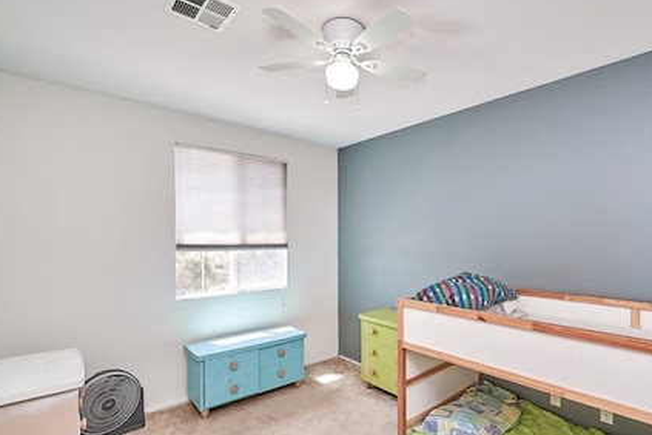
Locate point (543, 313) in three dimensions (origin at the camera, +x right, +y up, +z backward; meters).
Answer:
(1.55, -0.69, -2.32)

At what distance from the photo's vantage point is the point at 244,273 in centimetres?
362

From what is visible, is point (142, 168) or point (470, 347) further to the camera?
point (142, 168)

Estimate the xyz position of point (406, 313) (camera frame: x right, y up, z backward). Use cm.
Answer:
(52, -62, -218)

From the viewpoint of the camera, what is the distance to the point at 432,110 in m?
3.07

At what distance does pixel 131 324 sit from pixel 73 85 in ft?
6.03

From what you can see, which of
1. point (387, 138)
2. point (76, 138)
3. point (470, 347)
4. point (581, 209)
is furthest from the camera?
point (387, 138)

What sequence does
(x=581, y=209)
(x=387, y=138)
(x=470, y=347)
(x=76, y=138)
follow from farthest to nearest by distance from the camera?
(x=387, y=138), (x=76, y=138), (x=581, y=209), (x=470, y=347)

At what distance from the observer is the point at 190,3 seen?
5.94 feet

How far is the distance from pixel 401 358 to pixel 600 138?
77.1 inches

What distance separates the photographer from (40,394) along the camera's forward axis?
1890 mm

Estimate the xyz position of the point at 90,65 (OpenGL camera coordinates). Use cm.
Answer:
(-148, 96, -249)

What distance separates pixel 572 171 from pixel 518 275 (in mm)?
850

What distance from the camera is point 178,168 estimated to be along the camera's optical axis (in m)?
3.25

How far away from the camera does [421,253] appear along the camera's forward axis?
337 centimetres

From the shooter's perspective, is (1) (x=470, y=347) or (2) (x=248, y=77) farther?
(2) (x=248, y=77)

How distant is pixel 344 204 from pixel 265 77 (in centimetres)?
202

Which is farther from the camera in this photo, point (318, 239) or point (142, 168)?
point (318, 239)

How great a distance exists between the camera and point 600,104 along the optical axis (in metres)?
2.20

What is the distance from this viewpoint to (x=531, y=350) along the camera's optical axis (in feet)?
5.16

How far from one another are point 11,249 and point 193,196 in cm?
124

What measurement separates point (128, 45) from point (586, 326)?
10.5 feet

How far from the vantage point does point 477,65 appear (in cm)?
225
